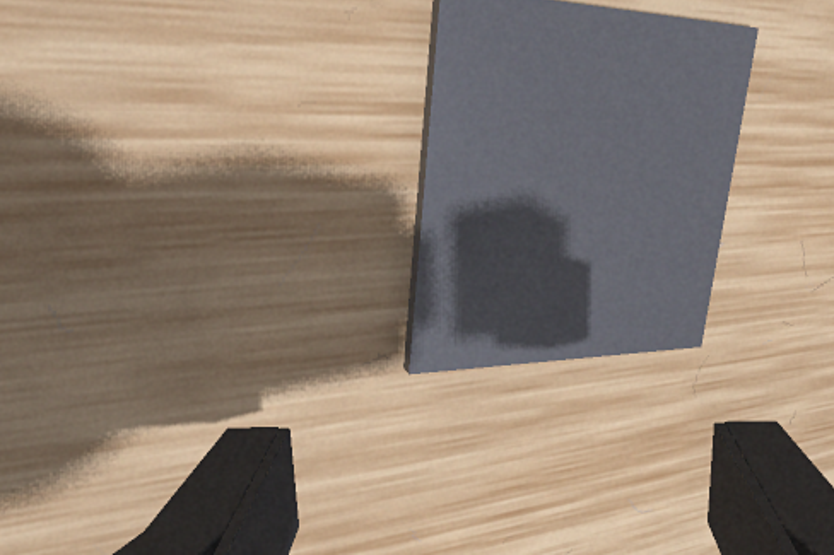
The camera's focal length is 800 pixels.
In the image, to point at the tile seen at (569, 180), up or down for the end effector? up
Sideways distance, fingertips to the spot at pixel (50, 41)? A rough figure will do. left by 7 centimeters
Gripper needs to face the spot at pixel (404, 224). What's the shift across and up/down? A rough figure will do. left by 2 centimeters, up by 3 centimeters
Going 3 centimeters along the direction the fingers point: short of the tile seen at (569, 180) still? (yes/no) yes
